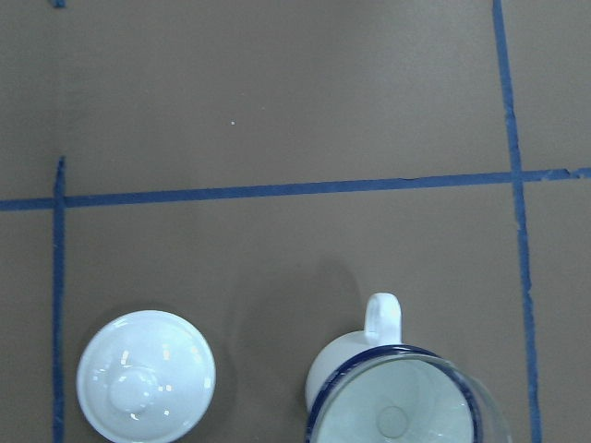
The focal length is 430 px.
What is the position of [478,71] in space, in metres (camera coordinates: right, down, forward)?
(0.166, -0.138, 0.389)

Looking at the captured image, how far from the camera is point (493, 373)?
1.209 feet

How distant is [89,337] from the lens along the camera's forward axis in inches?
14.09

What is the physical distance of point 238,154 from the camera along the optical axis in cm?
37.3

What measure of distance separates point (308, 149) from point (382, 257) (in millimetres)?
114

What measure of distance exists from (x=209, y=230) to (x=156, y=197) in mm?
53

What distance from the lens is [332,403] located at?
0.263 metres

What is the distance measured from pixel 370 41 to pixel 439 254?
199 mm

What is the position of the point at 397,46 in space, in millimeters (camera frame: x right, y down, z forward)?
(92, -160, 388)

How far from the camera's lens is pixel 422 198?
378mm

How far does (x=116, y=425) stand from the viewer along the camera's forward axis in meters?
0.336

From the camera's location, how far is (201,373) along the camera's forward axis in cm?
34.6

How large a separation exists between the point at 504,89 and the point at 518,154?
61 millimetres

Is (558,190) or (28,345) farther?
(558,190)

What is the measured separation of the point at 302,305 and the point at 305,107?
0.173 metres

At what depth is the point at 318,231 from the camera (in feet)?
1.218

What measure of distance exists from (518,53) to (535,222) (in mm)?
156

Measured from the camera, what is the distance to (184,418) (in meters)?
0.342

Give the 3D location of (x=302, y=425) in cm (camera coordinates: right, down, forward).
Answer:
(0.5, 16.9, 35.8)
